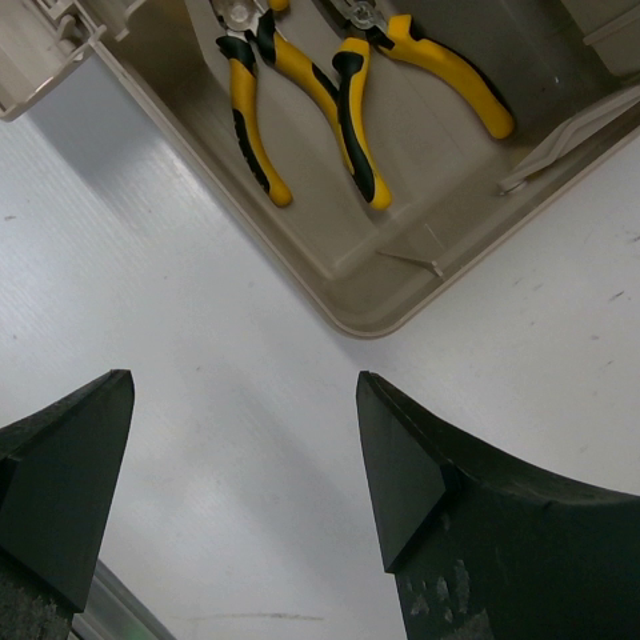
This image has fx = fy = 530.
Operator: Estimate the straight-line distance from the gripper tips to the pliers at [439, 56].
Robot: 0.234 m.
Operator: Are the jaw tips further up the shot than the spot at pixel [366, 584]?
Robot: Yes.
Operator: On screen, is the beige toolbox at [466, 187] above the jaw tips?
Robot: Yes.
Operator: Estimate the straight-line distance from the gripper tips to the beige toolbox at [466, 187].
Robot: 0.202 m.
